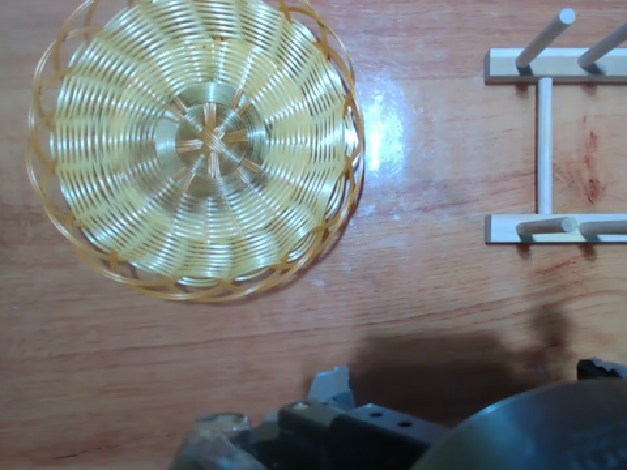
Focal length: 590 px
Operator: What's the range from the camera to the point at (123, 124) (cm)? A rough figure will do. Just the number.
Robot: 42
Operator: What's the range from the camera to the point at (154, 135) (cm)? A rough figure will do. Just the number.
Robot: 43
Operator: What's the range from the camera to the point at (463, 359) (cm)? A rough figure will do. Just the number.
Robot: 42
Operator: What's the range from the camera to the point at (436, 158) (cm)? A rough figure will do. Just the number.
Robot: 42
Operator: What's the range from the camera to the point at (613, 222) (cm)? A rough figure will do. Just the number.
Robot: 35
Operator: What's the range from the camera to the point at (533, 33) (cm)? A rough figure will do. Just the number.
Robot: 41
